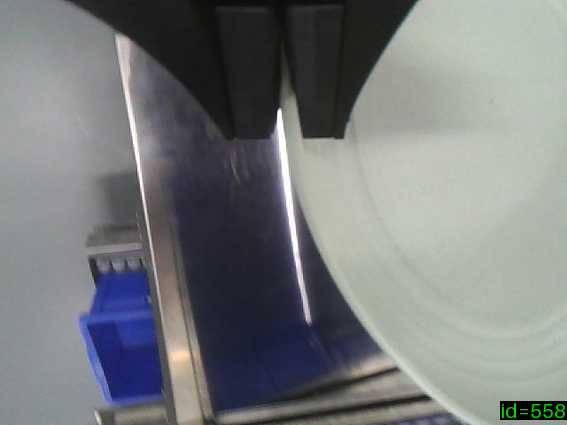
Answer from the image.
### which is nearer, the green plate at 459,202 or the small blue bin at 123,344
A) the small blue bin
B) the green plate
B

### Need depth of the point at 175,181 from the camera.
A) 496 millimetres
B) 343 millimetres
B

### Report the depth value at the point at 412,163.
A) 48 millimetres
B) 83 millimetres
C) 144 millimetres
C

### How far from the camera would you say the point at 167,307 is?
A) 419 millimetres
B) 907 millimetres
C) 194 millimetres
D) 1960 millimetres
A

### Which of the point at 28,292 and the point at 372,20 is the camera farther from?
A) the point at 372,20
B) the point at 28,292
B

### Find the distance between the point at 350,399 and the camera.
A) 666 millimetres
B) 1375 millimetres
A

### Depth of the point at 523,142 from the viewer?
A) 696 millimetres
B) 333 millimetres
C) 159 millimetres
C

